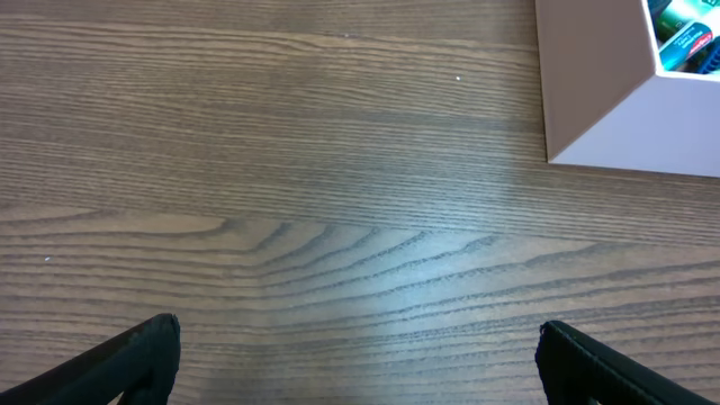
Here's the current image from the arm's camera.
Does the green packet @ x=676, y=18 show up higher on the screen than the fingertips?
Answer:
Yes
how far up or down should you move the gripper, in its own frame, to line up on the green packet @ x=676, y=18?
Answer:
Up: 77 millimetres
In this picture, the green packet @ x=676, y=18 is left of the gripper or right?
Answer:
Right
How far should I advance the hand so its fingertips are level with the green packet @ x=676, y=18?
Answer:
240 millimetres
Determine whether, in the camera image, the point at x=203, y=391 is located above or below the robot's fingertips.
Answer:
Below
